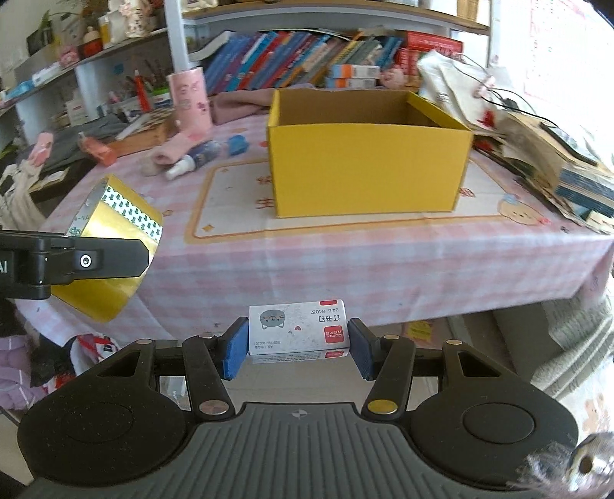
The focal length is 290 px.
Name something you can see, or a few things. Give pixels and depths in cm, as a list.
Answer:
- yellow box [367,161]: 29.4 cm
- staple box [298,332]: 12.8 cm

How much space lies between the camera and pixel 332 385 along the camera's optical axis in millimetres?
905

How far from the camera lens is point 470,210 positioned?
348 mm

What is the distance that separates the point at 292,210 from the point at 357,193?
3.12 inches

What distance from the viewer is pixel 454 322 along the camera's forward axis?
3.351ft

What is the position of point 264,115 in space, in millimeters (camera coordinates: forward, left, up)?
(673, 85, 361)

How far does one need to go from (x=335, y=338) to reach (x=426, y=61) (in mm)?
742

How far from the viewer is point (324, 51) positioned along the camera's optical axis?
686 mm

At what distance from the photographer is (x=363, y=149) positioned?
0.28 m

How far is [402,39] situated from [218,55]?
56.6cm

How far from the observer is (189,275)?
329 mm

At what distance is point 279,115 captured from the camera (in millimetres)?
445

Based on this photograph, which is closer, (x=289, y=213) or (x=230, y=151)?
(x=289, y=213)

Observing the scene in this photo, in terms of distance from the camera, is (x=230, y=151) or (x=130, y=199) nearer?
(x=130, y=199)

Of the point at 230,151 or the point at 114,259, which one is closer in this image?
the point at 114,259

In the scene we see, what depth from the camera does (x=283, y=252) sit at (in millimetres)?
312

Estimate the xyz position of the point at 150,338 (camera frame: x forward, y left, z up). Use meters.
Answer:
(0.441, 0.257, -0.144)

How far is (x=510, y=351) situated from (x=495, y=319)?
17.6cm
